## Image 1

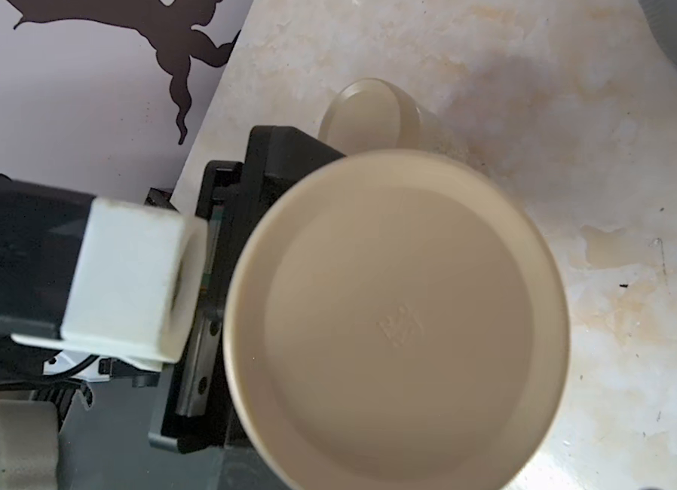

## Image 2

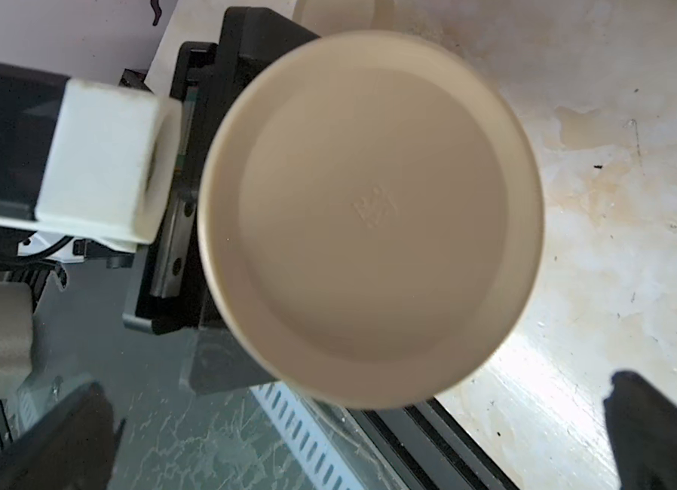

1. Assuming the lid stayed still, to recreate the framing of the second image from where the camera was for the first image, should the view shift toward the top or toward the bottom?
Toward the bottom
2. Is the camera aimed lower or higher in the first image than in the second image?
Higher
